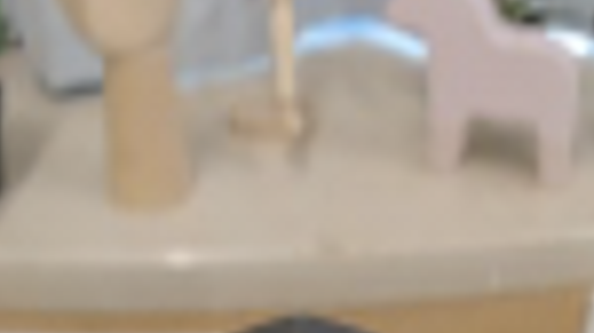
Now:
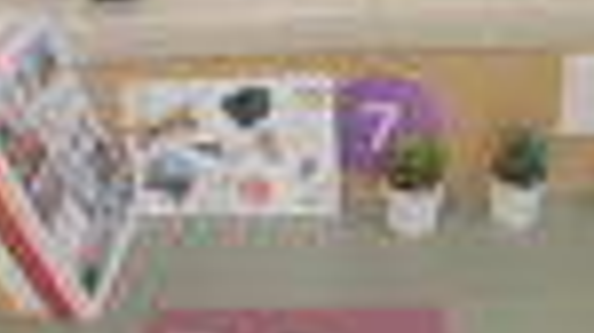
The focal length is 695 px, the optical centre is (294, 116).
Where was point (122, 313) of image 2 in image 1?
out of view
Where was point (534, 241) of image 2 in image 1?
out of view
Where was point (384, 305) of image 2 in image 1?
out of view
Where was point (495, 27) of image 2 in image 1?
[501, 265]
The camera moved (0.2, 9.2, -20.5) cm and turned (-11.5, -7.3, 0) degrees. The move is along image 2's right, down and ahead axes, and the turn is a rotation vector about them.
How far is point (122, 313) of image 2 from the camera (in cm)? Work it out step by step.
Same point in image 1: out of view, so can't triangulate
Depth by eye: about 61.9 cm
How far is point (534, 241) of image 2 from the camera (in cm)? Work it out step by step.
Same point in image 1: out of view, so can't triangulate
Depth by eye: about 65.5 cm
